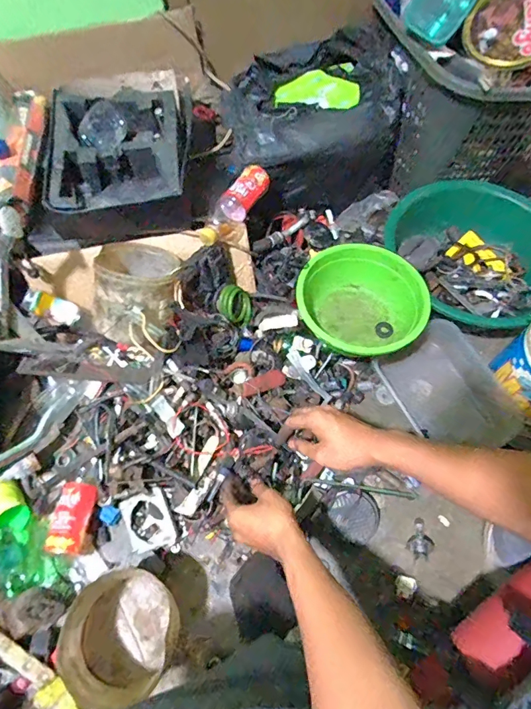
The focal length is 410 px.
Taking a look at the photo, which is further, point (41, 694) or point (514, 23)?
point (514, 23)

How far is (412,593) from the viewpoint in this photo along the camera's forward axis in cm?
62.9

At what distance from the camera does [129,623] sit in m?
0.619

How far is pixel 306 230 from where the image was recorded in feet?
2.924

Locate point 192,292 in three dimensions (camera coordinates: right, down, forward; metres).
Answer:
(-0.126, -0.107, 0.713)

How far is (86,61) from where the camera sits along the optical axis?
0.783m

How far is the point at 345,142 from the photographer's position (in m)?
0.895

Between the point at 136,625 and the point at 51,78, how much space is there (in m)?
0.979

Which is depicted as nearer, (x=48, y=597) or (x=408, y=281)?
(x=48, y=597)

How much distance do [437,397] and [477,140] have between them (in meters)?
0.499

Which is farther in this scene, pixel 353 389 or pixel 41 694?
pixel 353 389

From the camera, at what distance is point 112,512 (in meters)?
0.677

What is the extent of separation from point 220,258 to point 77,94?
0.412 meters

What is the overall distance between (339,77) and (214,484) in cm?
84.8

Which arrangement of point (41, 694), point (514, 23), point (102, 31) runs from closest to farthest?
point (41, 694) → point (514, 23) → point (102, 31)

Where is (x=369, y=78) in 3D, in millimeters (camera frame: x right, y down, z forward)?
(209, -556, 832)

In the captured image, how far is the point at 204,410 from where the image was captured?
68.4cm

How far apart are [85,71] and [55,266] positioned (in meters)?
0.388

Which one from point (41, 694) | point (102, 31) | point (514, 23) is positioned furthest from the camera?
point (102, 31)

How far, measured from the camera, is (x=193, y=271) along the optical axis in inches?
27.87

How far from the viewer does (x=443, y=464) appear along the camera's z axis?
0.445 metres

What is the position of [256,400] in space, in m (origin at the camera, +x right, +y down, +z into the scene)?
(-0.015, 0.078, 0.699)

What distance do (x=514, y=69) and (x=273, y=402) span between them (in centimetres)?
64.8
